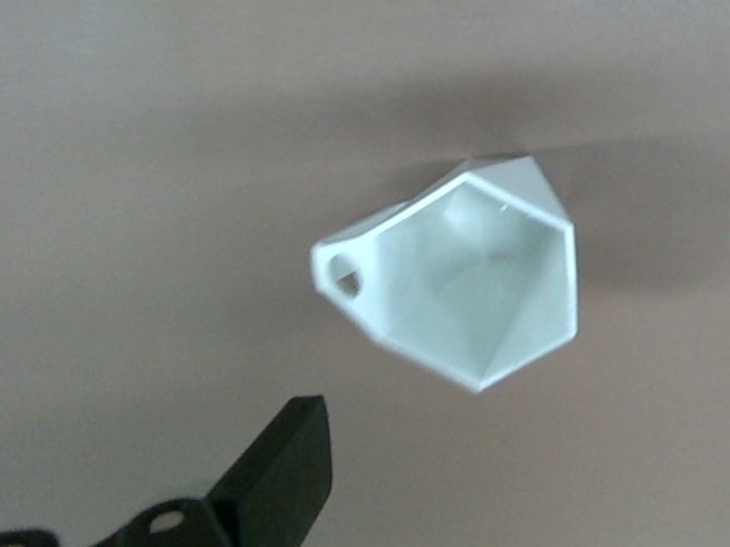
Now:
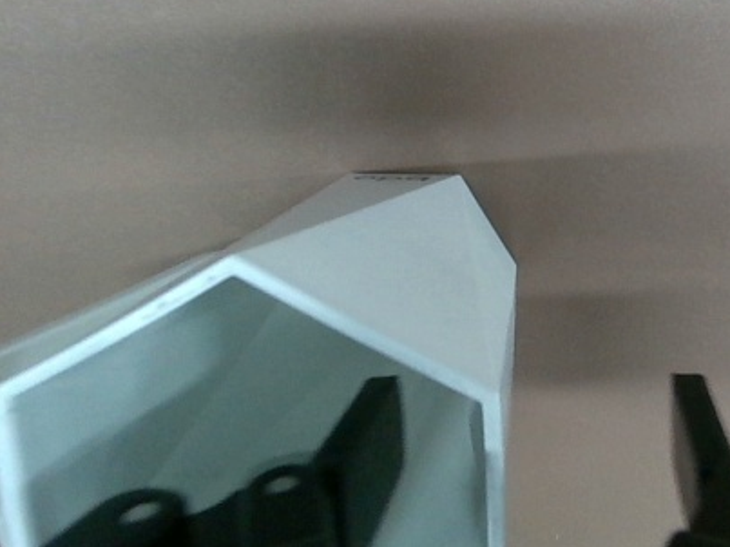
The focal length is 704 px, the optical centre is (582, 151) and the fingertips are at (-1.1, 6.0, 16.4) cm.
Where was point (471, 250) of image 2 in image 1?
[548, 187]
